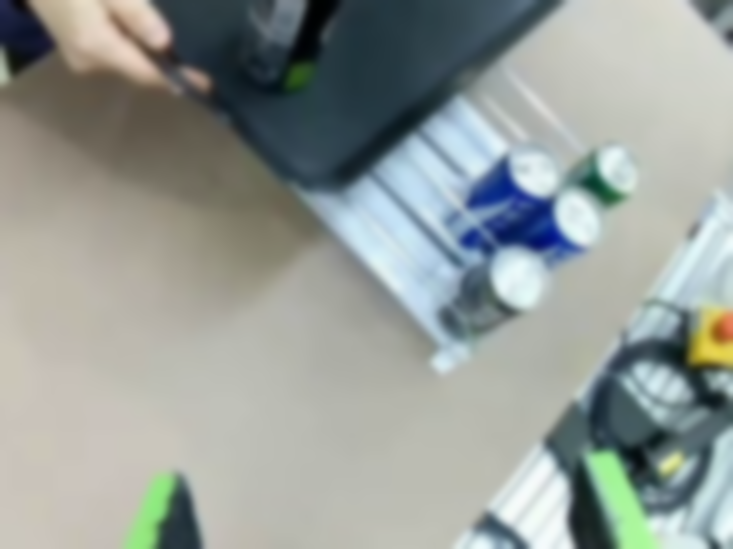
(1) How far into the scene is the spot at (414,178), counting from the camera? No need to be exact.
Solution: 67 cm
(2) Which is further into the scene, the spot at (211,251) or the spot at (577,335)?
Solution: the spot at (577,335)
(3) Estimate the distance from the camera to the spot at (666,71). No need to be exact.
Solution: 85 cm
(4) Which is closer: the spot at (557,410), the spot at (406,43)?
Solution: the spot at (406,43)
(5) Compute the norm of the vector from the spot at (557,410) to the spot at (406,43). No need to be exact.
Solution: 37 cm
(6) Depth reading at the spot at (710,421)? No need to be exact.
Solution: 83 cm
